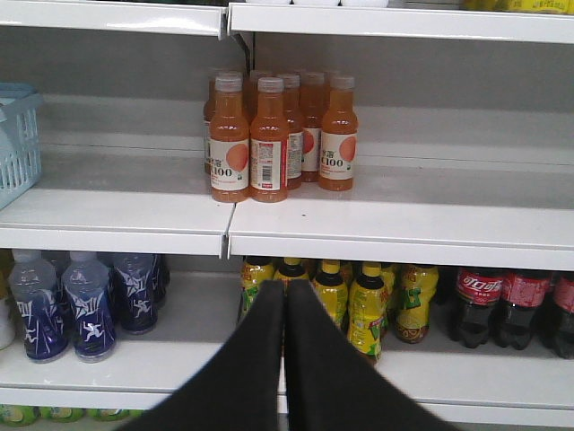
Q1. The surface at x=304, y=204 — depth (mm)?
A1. 744 mm.

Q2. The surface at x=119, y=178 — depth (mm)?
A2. 817 mm.

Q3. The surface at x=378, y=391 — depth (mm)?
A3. 69 mm.

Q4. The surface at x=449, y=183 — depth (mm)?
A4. 857 mm.

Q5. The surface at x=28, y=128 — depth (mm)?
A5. 716 mm.

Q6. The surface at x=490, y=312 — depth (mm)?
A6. 840 mm.

